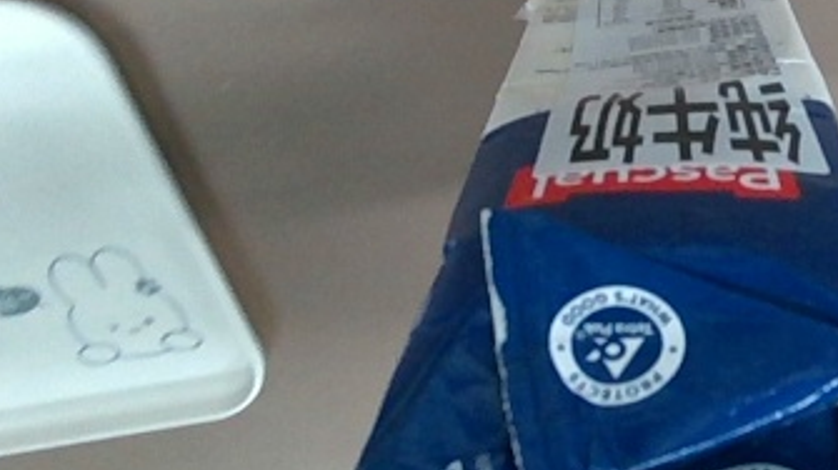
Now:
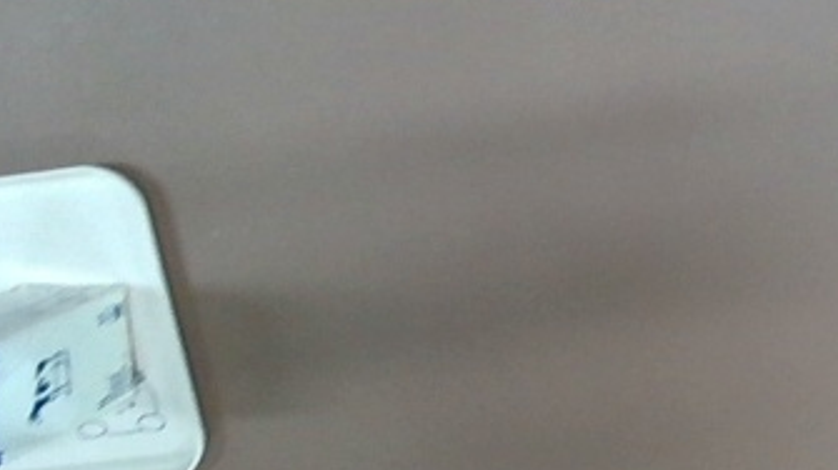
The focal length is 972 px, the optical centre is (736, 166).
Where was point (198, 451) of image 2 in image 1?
[257, 372]
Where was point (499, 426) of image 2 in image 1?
hidden
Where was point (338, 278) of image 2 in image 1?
[420, 139]
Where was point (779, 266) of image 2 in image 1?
out of view
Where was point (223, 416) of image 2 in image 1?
[279, 321]
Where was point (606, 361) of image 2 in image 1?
hidden
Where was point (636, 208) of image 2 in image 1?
out of view
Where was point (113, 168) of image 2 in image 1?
out of view
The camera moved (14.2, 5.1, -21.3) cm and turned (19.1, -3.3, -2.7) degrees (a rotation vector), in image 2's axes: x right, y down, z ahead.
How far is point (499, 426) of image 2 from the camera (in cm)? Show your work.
In image 1: hidden, so can't triangulate
Estimated depth ≈ 64.9 cm
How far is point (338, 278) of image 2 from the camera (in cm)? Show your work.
In image 1: (420, 139)
Lens distortion: small
Without the rotation = (420, 139) rotated by (-19.1, 3.3, 2.7) degrees = (462, 456)
Parallax in y = 456 - 278 = 178 px
Pixels from centre = 456 - 166 = 290 px
Depth = (focal length · move down - pixels from centre · move ahead) / parallax = (972 · 5.1 - 290 · (-21.3)) / 178 = (4957.2 - (-6177)) / 178 = 11134.2 / 178 = 62.6 cm
